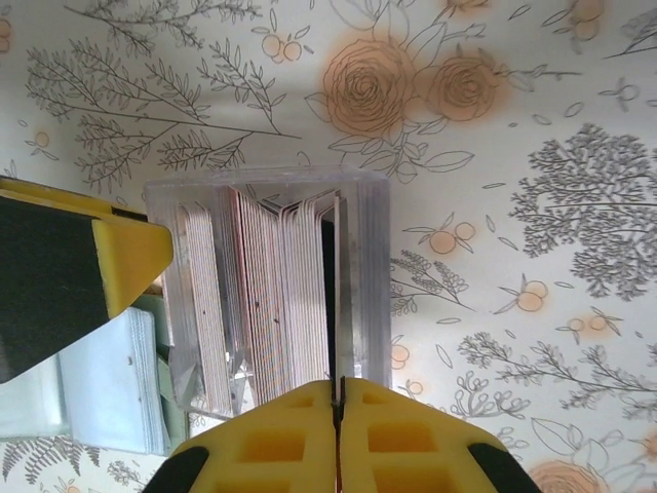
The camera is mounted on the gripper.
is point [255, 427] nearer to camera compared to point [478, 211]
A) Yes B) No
A
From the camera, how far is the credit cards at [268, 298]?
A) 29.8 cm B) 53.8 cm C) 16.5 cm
C
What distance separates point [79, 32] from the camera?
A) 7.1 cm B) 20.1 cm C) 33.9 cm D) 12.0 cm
B
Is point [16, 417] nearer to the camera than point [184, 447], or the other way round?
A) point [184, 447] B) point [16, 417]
A
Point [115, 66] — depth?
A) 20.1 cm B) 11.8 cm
A
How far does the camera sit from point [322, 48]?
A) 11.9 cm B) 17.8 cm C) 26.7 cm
B
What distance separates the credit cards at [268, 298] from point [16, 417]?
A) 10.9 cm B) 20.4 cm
B
